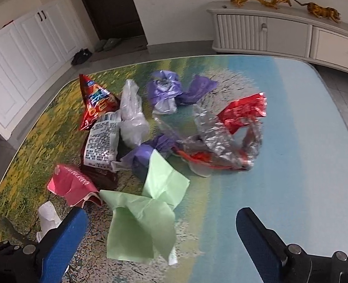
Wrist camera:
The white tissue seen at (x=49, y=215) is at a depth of 5.3 in.
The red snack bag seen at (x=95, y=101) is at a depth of 9.7 in.
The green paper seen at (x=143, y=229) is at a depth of 4.9 in.
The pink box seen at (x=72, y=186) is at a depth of 6.8 in.
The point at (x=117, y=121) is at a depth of 8.9 in.
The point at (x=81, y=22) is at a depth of 72.1 in.
